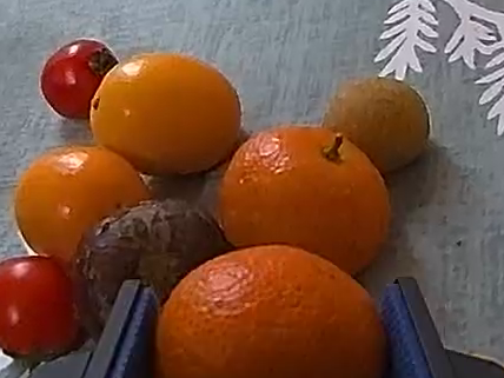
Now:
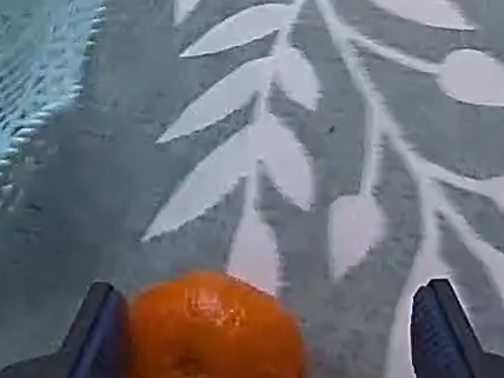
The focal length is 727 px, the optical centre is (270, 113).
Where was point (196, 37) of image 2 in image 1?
out of view
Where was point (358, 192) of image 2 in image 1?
out of view
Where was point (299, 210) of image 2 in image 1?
out of view
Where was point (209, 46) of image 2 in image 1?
out of view
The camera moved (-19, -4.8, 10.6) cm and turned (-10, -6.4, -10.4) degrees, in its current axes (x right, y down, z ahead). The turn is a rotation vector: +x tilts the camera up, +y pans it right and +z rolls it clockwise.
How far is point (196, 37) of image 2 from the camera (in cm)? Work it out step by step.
Match in image 1: out of view, so can't triangulate
Depth ≈ 22.9 cm
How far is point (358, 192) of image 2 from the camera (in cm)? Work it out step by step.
Match in image 1: out of view, so can't triangulate
Depth ≈ 17.5 cm
